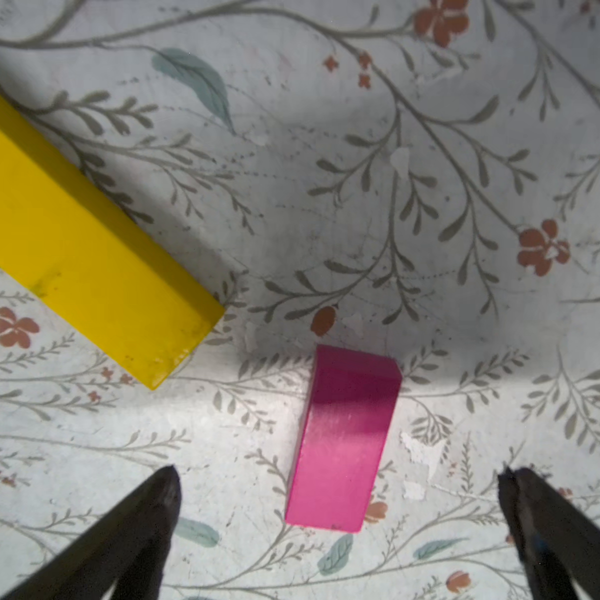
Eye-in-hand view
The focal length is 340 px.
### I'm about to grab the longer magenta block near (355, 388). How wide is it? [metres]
0.028 metres

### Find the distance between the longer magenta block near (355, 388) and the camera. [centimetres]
11.0 centimetres

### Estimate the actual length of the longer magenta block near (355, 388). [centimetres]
6.2 centimetres

